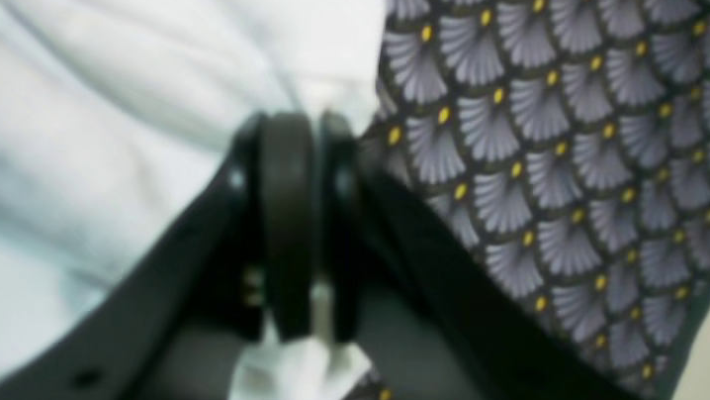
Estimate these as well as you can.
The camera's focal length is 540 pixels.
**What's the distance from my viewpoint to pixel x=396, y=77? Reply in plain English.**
Measured from the camera, pixel x=396, y=77 is 18.6 cm away.

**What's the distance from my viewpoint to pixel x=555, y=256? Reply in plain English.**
Measured from the camera, pixel x=555, y=256 is 22.9 cm away.

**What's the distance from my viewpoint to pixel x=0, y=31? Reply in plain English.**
Measured from the camera, pixel x=0, y=31 is 12.2 cm away.

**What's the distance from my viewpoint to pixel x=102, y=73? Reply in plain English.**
Measured from the camera, pixel x=102, y=73 is 13.2 cm away.

